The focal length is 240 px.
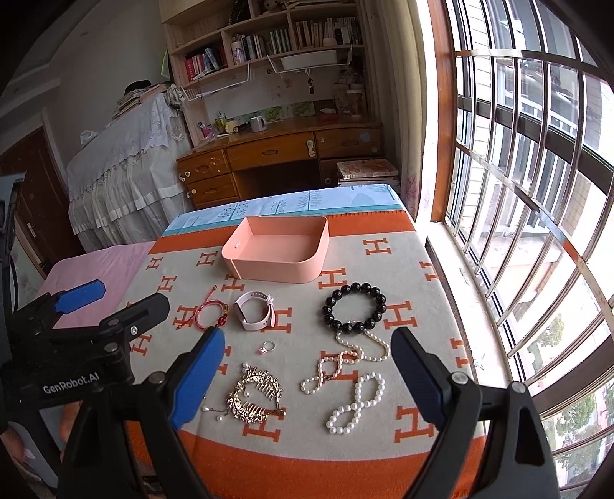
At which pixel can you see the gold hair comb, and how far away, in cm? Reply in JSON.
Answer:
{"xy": [255, 397], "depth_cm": 25.2}

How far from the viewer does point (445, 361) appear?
24.0 cm

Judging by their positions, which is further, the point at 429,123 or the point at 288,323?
the point at 429,123

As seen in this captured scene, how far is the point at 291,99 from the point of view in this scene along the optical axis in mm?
1337

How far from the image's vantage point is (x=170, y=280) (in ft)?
1.46

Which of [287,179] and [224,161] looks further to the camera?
[287,179]

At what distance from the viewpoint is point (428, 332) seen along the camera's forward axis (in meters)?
0.28

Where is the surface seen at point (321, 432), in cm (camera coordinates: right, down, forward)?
(1.5, 18.4, 21.1)

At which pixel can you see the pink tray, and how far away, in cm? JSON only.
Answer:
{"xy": [276, 265], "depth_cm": 35.9}

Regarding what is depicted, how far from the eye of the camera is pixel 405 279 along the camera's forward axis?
0.35 metres

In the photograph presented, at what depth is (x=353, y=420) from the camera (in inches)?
8.38

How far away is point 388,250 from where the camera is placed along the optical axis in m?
0.40

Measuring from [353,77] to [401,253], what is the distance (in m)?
1.37

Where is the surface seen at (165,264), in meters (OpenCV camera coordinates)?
(-0.343, -0.001, 0.491)

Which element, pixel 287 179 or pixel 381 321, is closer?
pixel 381 321

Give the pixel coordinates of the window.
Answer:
[537,192]

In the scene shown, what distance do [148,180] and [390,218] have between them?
4.650 feet

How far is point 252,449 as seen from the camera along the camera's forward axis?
20.2 centimetres

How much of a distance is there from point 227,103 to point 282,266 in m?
1.62

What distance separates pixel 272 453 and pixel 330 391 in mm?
103
